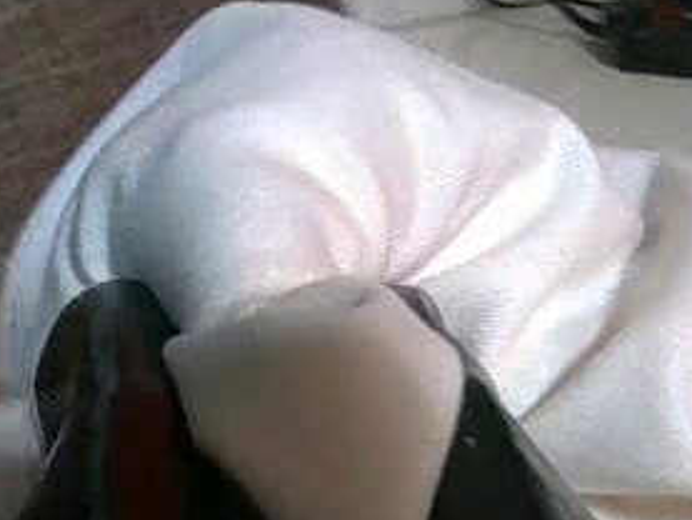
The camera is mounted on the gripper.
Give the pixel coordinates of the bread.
Bread not found
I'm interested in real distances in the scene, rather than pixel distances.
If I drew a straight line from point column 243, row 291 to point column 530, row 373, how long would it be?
3.8 centimetres
